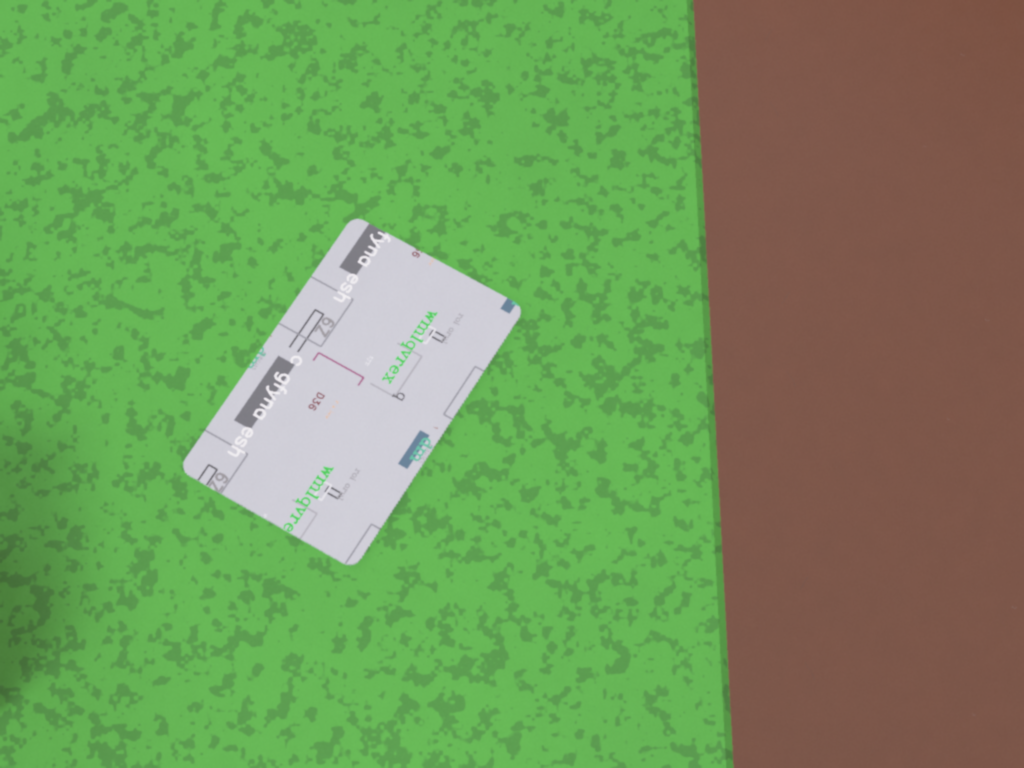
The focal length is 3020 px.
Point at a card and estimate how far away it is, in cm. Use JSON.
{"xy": [352, 391], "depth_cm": 79.5}
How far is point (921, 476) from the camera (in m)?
1.663
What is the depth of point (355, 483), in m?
0.785
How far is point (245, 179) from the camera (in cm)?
82.1
